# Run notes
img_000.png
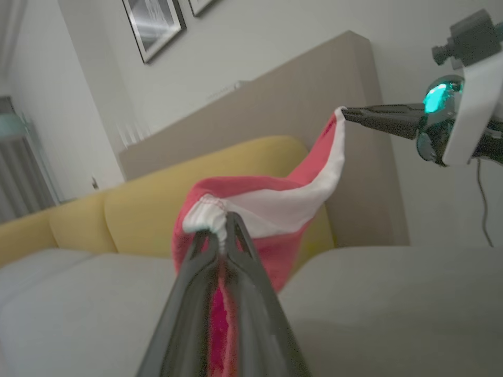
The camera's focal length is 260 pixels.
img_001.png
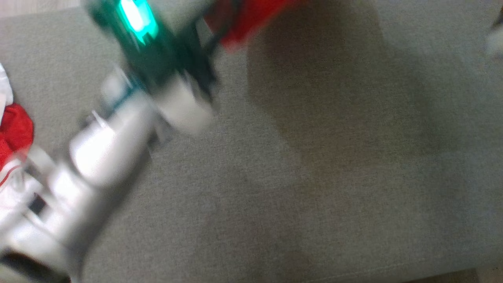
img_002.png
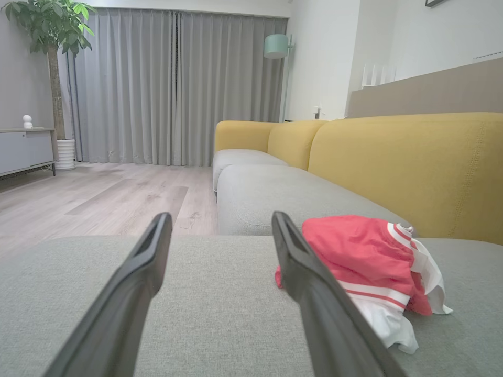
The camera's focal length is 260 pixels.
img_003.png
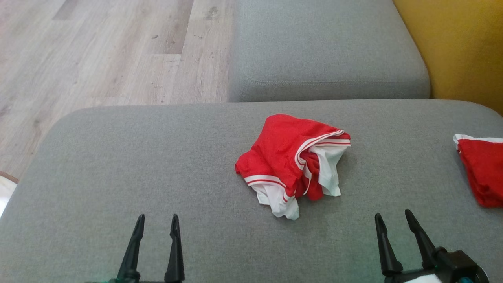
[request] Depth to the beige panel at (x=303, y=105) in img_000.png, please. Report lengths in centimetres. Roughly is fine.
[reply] Roughly 91 centimeters.
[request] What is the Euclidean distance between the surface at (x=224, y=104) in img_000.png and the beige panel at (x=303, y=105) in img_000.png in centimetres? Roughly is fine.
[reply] It comes to 34 centimeters.
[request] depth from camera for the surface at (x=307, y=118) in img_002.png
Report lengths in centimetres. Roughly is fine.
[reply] Roughly 278 centimeters.
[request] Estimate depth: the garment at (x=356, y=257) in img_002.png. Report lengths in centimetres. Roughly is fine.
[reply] About 31 centimeters.
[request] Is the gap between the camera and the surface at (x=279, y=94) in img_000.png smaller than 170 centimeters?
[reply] Yes.
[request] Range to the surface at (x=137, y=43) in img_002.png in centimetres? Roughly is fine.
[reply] Depth: 335 centimeters.
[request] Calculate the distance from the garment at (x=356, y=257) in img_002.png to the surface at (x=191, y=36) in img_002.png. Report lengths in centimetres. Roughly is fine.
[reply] approx 392 centimeters
